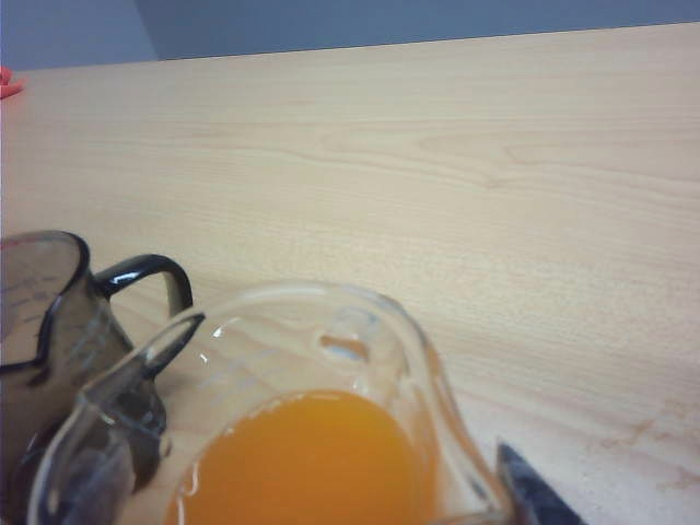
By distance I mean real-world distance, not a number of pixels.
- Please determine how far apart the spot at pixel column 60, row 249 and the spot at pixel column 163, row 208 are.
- The distance separating the spot at pixel column 60, row 249 and the spot at pixel column 163, row 208 is roughly 14.2 cm.
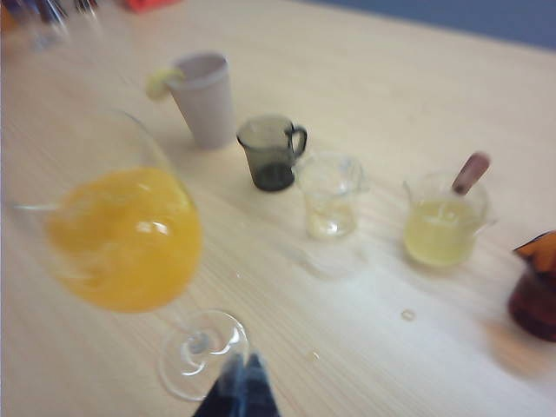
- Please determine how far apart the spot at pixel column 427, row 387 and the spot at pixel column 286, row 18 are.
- The distance separating the spot at pixel column 427, row 387 and the spot at pixel column 286, row 18 is roughly 66.5 cm.
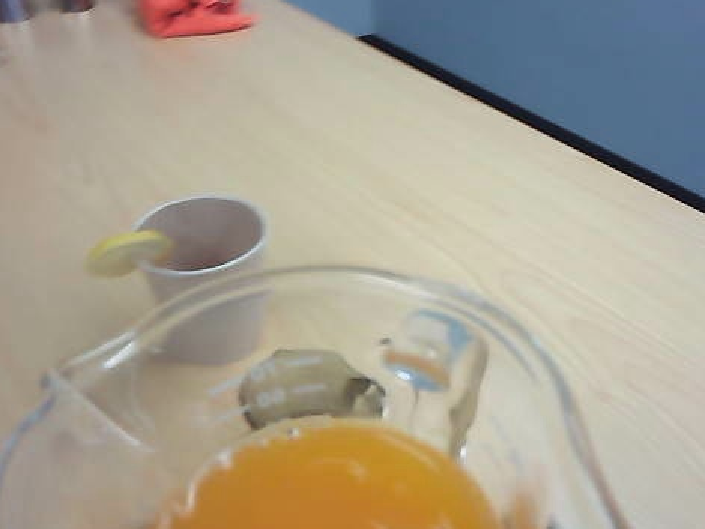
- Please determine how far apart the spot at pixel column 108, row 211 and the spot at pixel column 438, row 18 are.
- The distance separating the spot at pixel column 108, row 211 and the spot at pixel column 438, row 18 is roughly 190.8 cm.
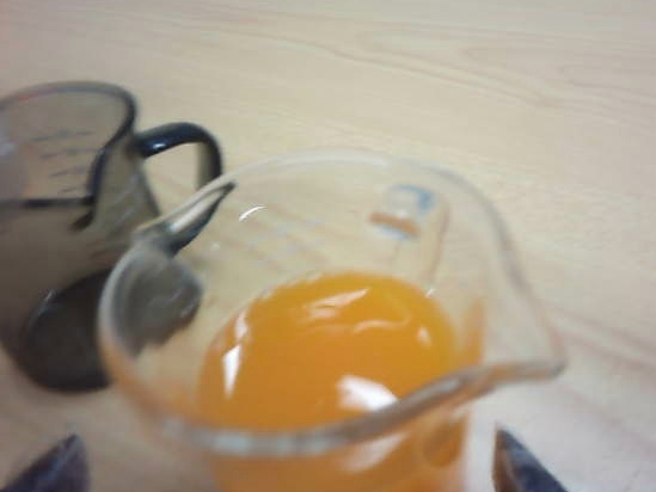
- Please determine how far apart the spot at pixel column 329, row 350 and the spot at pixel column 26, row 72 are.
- The distance separating the spot at pixel column 329, row 350 and the spot at pixel column 26, row 72 is roughly 32.6 cm.
